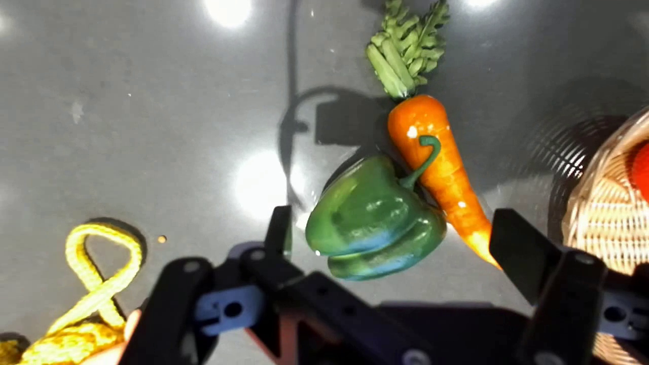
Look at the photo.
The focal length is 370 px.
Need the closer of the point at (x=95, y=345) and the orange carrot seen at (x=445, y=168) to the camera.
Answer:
The orange carrot seen at (x=445, y=168)
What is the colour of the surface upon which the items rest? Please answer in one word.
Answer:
Grey
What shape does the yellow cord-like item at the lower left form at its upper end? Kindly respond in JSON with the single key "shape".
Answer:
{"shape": "loop"}
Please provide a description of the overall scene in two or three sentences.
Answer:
A dark gripper reaches over a shiny grey surface on which a green pepper and an orange carrot with a leafy top lie together. A woven basket holding something red is partly visible at the right edge. At the lower left, there is a looped yellow cord-like item with part of a person's hand beside it.
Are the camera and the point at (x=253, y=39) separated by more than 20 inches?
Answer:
No
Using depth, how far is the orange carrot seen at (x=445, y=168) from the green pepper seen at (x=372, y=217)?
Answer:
2.5 inches
